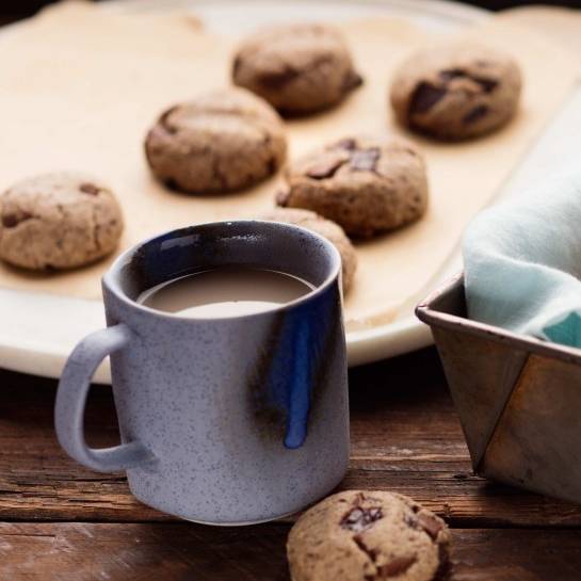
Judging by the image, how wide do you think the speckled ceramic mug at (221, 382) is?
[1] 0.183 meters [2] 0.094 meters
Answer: 2
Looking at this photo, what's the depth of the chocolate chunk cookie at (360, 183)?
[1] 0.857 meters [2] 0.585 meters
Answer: 1
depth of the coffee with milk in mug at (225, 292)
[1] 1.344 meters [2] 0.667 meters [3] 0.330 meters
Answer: 2
